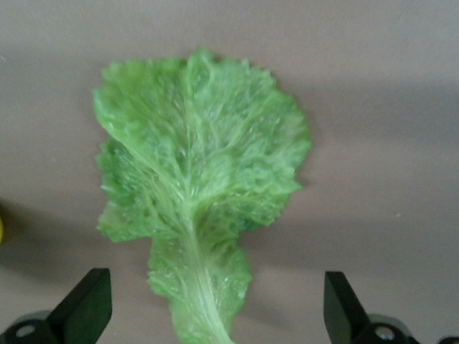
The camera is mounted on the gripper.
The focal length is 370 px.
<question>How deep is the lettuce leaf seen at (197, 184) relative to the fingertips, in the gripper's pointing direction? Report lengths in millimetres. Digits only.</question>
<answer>34</answer>
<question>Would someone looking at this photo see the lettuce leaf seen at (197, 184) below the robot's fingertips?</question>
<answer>no</answer>
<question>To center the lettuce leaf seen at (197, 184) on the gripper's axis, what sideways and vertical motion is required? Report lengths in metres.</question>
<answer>0.014 left, 0.036 up</answer>
